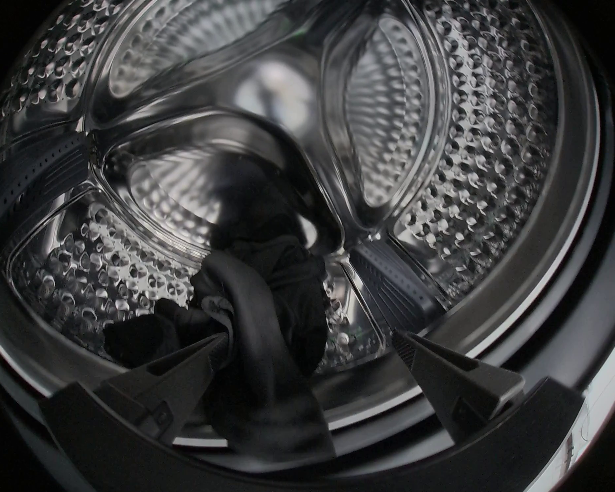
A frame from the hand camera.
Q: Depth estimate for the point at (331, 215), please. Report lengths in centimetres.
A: 24.1 centimetres.
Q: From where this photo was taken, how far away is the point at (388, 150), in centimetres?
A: 21.8 centimetres.
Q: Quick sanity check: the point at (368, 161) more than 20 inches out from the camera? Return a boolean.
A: False
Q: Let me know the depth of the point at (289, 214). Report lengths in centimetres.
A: 22.6 centimetres.
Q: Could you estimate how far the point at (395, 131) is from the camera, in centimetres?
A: 20.2 centimetres.
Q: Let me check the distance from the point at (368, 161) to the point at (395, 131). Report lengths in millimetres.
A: 70 millimetres.
